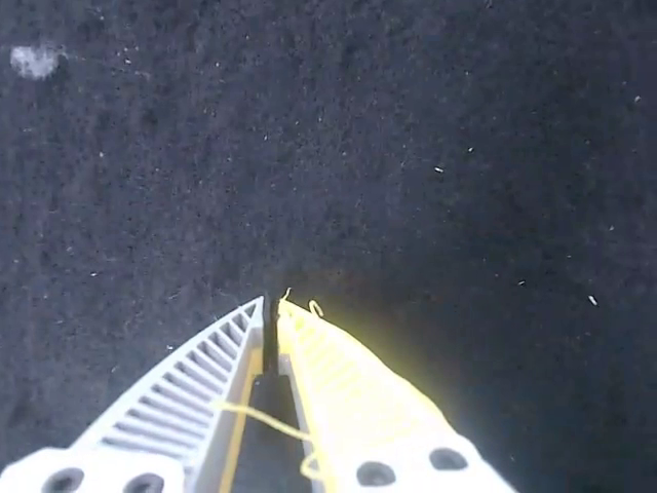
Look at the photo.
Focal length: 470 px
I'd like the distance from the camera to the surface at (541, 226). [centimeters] about 13.5 centimeters
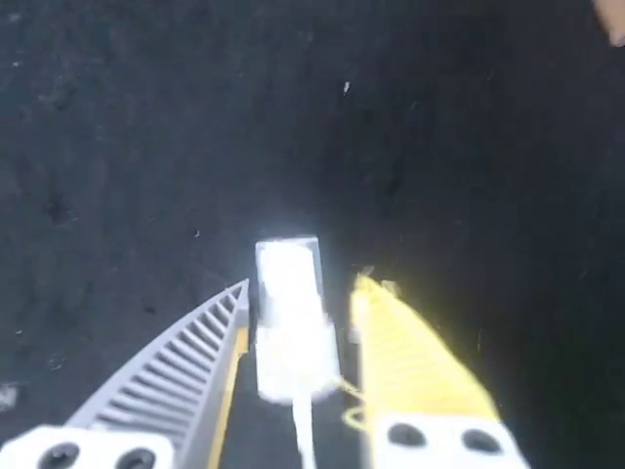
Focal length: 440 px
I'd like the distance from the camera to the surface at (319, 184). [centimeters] about 16.8 centimeters
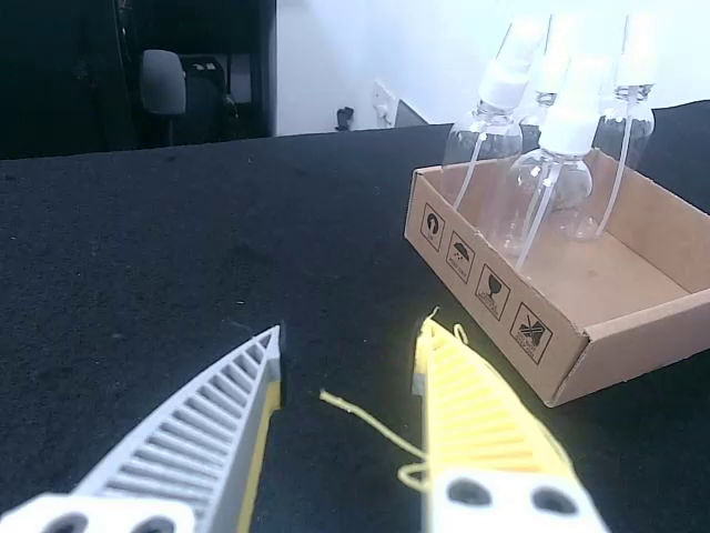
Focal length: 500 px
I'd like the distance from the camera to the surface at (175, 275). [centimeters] about 30.4 centimeters
